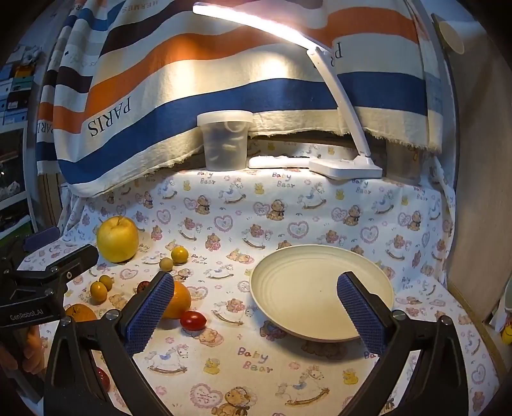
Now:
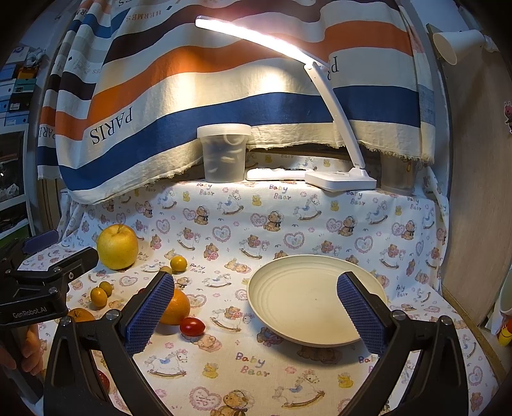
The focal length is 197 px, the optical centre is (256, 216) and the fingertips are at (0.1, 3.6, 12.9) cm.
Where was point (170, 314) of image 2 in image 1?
[170, 308]
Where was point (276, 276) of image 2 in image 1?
[279, 267]
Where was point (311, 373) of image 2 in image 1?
[315, 369]
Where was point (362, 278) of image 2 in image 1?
[366, 272]
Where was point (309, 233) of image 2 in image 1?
[314, 222]
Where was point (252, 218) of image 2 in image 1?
[254, 207]
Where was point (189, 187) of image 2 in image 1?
[190, 176]
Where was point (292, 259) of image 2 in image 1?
[296, 249]
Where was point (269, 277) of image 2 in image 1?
[273, 268]
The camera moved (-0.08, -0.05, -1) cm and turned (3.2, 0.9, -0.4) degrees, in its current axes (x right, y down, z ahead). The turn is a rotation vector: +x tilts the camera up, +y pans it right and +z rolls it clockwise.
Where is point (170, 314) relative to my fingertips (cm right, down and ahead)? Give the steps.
In image 1: (170, 308)
Lens distortion: too large to triangulate
Estimated depth ≈ 18.4 cm
Right of the camera ≈ -9.5 cm
Down from the camera ≈ 10.9 cm
Offset = (right, down, depth) - fingertips = (-9.5, 10.9, 18.4) - (0.1, 3.6, 12.9) = (-9.6, 7.3, 5.5) cm
Between the fingers? no
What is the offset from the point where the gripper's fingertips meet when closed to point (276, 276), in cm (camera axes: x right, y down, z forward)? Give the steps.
In image 1: (279, 267)
Lens distortion: small
Corrected for the turn = (279, 267) rotated by (-3.2, -0.9, 0.4) degrees = (276, 279)
Shift in y = 279 - 276 = 3 px, too small to triangulate
Estimated depth ≈ 30.1 cm
Right of the camera ≈ 3.2 cm
Down from the camera ≈ 9.6 cm
Offset = (right, down, depth) - fingertips = (3.2, 9.6, 30.1) - (0.1, 3.6, 12.9) = (3.1, 6.0, 17.2) cm
Between the fingers? no
